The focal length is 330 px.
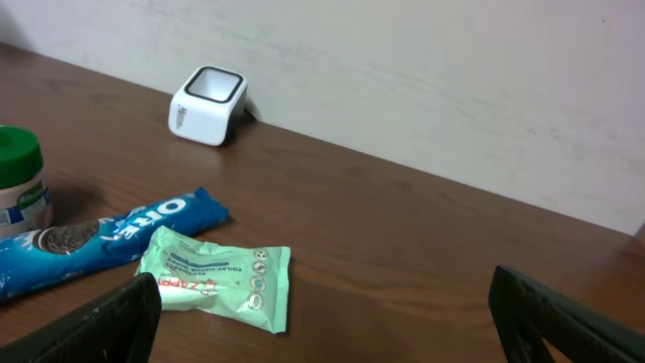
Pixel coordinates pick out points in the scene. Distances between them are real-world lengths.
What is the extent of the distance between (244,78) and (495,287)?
0.515 meters

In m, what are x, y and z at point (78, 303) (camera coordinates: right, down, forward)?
(-0.183, 0.093, 0.245)

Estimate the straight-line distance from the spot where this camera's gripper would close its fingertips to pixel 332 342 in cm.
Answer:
20.3

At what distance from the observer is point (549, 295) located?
73 mm

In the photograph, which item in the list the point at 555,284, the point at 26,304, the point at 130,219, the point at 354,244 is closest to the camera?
the point at 26,304

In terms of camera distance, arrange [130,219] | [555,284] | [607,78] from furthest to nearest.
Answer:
[607,78] → [555,284] → [130,219]

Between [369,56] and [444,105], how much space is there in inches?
6.00

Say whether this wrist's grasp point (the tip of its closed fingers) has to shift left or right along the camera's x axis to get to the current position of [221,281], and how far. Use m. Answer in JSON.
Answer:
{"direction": "left", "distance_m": 0.077}

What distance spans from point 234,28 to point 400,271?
18.55 inches

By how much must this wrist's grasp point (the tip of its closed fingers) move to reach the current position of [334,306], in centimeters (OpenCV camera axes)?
(1.4, 8.2, 20.9)

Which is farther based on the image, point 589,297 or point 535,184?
point 535,184

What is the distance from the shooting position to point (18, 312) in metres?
0.230

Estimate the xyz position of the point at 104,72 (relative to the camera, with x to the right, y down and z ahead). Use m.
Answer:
(-0.422, -0.212, 0.635)

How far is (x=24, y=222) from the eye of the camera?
26.2 cm

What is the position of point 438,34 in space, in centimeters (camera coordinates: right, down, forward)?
(18.7, -22.7, 50.8)

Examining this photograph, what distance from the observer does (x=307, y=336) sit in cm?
27.1

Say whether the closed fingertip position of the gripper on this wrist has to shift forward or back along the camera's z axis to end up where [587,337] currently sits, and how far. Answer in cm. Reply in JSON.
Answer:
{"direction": "back", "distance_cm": 3.3}

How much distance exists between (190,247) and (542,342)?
26.6 centimetres

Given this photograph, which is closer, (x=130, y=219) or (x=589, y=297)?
(x=130, y=219)

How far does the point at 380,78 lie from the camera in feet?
1.811

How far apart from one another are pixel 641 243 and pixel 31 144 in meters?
0.887

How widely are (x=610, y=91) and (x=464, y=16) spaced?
25.9 cm

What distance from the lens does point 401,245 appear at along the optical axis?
1.340ft

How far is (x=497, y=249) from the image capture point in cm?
45.4

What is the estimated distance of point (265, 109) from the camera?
2.015 ft

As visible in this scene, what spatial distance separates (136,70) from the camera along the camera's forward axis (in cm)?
62.1

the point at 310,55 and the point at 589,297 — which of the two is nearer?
the point at 589,297
